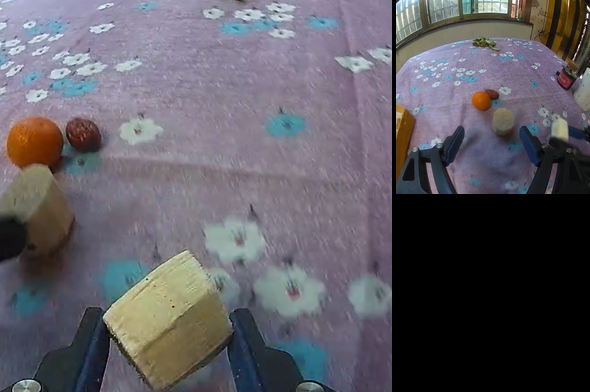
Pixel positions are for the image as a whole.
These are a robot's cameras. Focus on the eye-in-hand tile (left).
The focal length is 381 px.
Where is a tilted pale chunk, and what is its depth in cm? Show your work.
Location: (168, 330)
Endpoints: (124, 355), (217, 291)
Span in the image = √((217 - 124)² + (355 - 291)²) = 113 px
Real span ≈ 3.2 cm
Depth = focal length · real span / span in the image = 381 · 3.2 / 113 = 10.8 cm
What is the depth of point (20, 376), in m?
0.146
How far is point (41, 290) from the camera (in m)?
0.171
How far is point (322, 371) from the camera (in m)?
0.123
